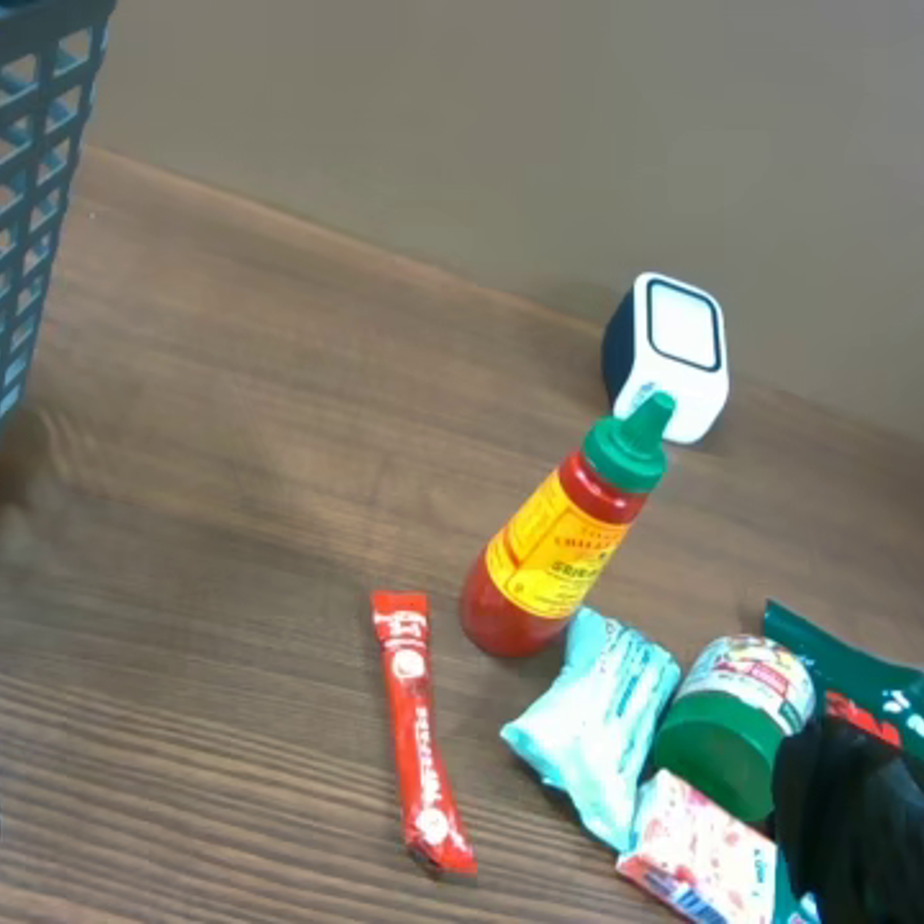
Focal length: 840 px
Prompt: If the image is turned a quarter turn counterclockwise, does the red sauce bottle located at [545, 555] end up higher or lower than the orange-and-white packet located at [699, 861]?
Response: lower

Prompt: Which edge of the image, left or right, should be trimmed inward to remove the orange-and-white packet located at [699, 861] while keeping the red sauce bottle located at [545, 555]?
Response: right

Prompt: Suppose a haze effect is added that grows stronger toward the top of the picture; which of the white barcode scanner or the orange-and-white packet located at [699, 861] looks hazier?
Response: the white barcode scanner

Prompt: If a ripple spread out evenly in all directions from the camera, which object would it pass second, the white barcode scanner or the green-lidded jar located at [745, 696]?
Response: the white barcode scanner

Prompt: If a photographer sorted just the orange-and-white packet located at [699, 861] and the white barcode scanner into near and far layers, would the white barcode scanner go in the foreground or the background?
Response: the background

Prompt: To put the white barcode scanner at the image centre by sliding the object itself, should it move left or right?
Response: left

